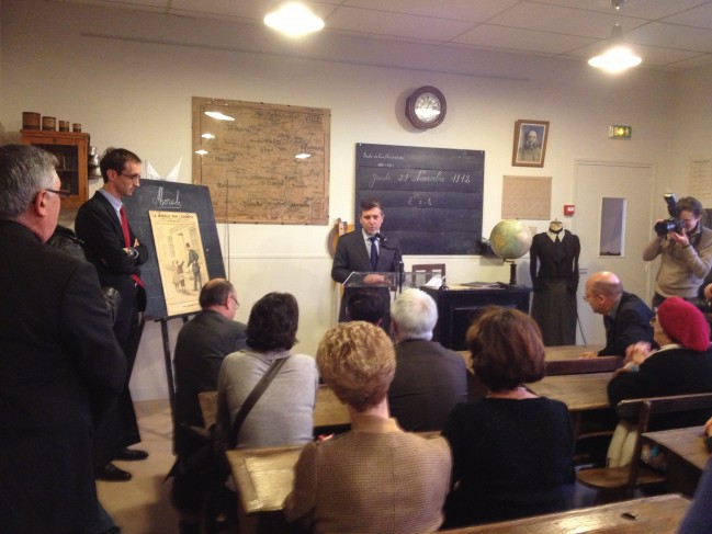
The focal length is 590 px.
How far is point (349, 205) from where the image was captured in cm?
504

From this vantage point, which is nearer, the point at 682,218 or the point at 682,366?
the point at 682,366

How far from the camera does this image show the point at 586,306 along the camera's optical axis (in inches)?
231

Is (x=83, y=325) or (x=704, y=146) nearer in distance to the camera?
(x=83, y=325)

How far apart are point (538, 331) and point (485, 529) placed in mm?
642

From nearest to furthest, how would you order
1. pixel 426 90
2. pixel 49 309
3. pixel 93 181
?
pixel 49 309, pixel 93 181, pixel 426 90

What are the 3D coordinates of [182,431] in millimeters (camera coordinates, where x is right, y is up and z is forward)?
(-711, -675, 2436)

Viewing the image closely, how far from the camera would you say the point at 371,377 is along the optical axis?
56.4 inches

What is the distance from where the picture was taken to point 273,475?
5.38ft

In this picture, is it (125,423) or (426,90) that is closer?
(125,423)

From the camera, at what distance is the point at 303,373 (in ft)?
6.63

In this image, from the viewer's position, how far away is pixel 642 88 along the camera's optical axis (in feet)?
19.4

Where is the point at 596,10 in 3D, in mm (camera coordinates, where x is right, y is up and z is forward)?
(1711, 1828, 4227)

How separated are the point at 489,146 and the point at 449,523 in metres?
4.28

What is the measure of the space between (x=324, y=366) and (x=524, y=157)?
457 centimetres

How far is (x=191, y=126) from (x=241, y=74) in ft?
1.90

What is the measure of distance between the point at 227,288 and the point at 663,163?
5.19 meters

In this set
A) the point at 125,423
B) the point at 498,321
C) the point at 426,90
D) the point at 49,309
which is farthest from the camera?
the point at 426,90

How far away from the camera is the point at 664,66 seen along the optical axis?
5.77 meters

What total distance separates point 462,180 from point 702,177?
2.41 metres

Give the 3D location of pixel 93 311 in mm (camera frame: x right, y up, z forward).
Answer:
(-654, -112, 1480)

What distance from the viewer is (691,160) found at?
19.2ft

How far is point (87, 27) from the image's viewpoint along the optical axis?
168 inches
